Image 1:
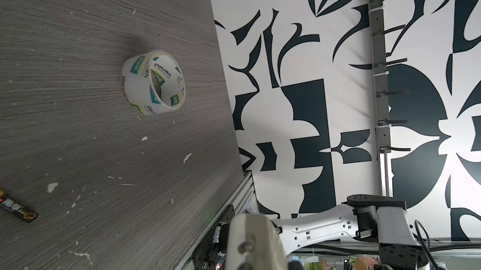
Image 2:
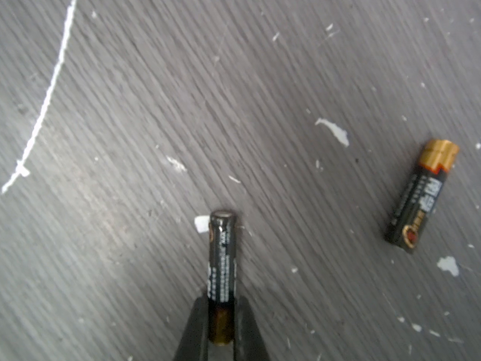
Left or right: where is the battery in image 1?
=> Left.
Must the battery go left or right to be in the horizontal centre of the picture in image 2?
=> Left.
